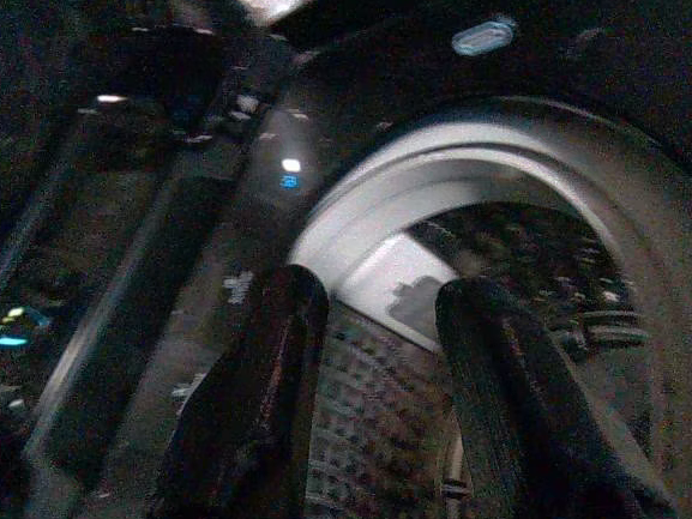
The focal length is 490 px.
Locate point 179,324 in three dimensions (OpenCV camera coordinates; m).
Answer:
(-0.141, 0.055, 0.414)

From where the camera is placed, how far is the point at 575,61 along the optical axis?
1.006ft

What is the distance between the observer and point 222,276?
17.39 inches

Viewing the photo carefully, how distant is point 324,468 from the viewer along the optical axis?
58.9 centimetres

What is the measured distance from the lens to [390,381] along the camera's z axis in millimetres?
607

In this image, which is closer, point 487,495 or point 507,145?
point 487,495

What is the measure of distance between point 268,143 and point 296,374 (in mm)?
390

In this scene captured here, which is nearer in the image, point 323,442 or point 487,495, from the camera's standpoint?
point 487,495

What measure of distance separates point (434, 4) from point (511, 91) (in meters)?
0.086

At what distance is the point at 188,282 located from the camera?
415mm

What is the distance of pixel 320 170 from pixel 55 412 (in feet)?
0.973

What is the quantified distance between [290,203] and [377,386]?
0.265m

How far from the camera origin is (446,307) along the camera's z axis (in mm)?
94

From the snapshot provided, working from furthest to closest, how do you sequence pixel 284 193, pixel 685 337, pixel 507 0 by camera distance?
1. pixel 284 193
2. pixel 507 0
3. pixel 685 337

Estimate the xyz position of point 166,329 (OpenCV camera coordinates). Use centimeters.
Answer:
(-14.9, 5.8, 40.5)

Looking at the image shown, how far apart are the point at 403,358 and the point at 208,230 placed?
294 millimetres

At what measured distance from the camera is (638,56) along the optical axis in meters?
0.273

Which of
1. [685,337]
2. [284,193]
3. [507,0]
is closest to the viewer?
[685,337]

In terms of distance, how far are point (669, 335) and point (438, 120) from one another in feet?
0.798

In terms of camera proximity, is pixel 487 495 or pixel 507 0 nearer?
pixel 487 495

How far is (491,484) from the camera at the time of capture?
0.231 ft

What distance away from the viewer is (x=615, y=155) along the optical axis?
0.284 metres

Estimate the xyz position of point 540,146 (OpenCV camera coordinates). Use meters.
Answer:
(0.130, -0.076, 0.328)
